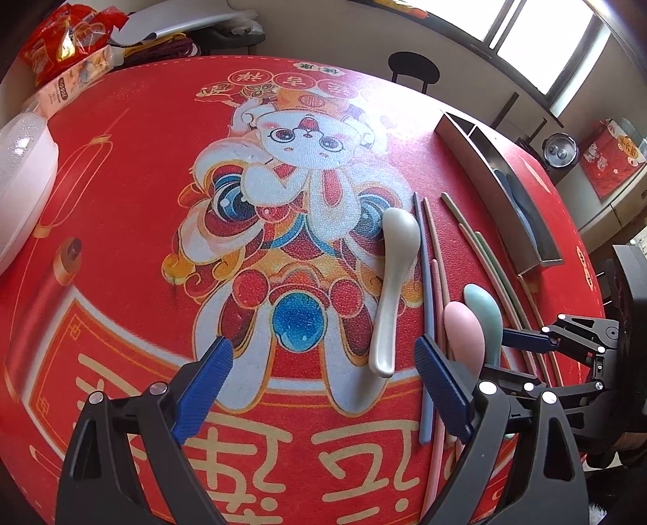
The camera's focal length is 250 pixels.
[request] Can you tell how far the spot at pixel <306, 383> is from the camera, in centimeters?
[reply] 13.9 centimeters.
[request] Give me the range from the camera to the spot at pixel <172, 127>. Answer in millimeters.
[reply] 214 millimeters.
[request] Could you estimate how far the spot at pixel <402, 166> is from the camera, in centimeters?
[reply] 25.6 centimeters.
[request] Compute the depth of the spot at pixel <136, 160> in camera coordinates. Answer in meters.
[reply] 0.184 meters.
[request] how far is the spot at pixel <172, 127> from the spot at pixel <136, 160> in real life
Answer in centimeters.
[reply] 6.3 centimeters.
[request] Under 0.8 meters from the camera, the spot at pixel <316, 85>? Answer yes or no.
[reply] Yes.
